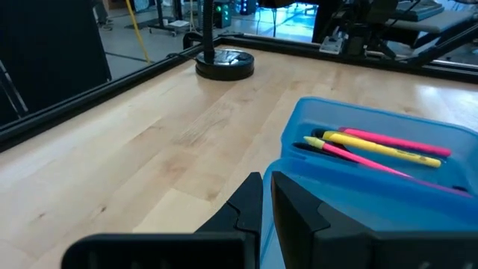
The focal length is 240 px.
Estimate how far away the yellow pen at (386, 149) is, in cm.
27.0
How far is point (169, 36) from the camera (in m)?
4.204
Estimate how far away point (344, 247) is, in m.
0.045
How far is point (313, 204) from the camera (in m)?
0.073
